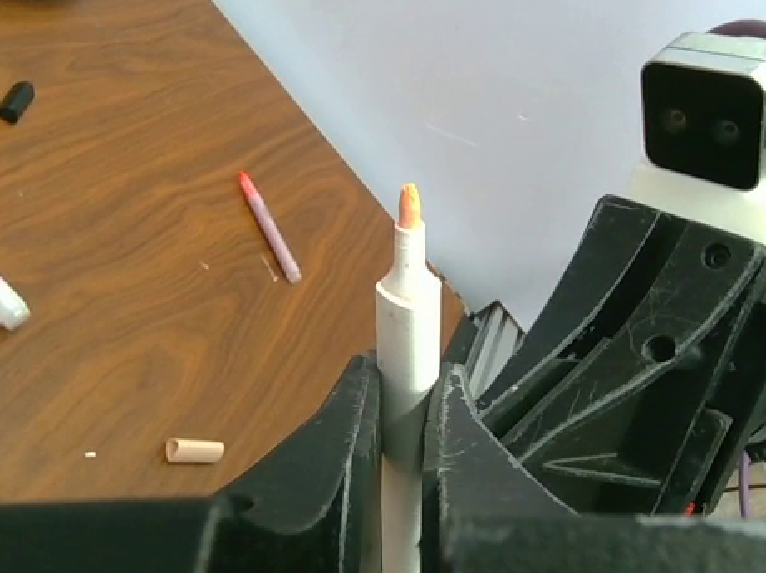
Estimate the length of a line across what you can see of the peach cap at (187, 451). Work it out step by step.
Real size: about 3.2 cm
Endpoints: (165, 451), (223, 451)
Apparent size = 223 - 165 = 58 px
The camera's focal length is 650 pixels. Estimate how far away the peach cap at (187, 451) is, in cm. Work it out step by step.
Depth = focal length * real size / apparent size = 650 * 3.2 / 58 = 35.9 cm
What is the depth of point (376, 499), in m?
0.124
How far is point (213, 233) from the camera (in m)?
0.484
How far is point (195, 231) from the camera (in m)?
0.469
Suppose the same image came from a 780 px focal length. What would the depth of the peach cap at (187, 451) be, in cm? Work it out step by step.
Depth = focal length * real size / apparent size = 780 * 3.2 / 58 = 43.0 cm
